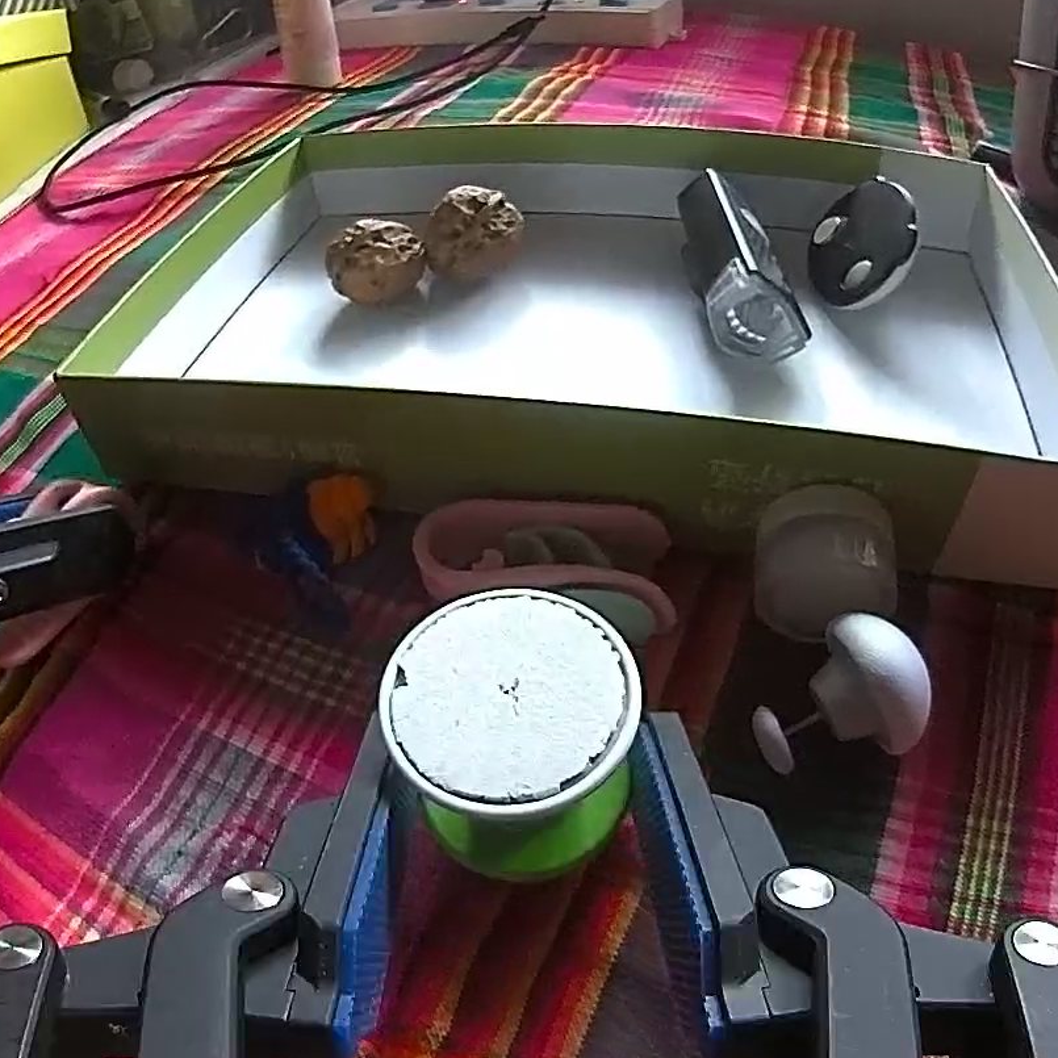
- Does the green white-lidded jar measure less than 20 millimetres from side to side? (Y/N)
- N.
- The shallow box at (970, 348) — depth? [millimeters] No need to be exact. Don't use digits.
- One hundred ninety-nine millimetres.
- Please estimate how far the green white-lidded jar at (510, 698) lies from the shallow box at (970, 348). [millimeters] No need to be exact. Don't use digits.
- One hundred seventy-eight millimetres.
